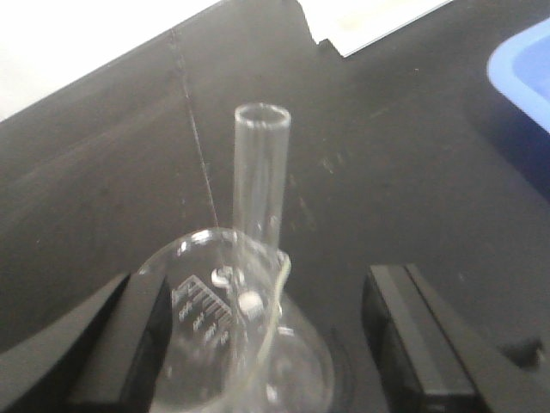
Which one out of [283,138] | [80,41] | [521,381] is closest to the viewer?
[521,381]

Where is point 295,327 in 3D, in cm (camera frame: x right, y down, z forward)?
(1.6, 8.2, 25.5)

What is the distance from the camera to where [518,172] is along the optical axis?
10.57 inches

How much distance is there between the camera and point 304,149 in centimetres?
35.8

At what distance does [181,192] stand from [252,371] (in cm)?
20.9

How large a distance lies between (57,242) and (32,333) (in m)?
0.095

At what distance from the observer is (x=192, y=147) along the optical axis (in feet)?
1.404

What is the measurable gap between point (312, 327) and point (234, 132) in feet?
0.713

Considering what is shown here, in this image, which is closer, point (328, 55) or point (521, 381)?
point (521, 381)

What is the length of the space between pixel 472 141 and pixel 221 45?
0.352 meters

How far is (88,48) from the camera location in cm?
59.6

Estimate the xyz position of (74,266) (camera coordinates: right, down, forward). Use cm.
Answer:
(-17.8, 6.9, 38.9)

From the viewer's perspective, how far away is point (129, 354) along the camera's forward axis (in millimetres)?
80

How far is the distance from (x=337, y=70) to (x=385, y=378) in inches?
13.84

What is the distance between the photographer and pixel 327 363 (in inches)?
9.57

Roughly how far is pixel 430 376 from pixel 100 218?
394 mm

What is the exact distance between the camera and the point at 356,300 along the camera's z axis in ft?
0.851

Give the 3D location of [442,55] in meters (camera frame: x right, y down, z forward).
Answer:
(0.145, -0.114, 0.359)

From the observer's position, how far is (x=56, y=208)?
460 millimetres

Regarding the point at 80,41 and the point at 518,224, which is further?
the point at 80,41

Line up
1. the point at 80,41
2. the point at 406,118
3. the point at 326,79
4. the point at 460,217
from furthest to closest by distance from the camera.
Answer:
1. the point at 80,41
2. the point at 326,79
3. the point at 406,118
4. the point at 460,217

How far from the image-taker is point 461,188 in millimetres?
277

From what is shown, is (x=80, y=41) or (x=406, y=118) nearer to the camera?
(x=406, y=118)
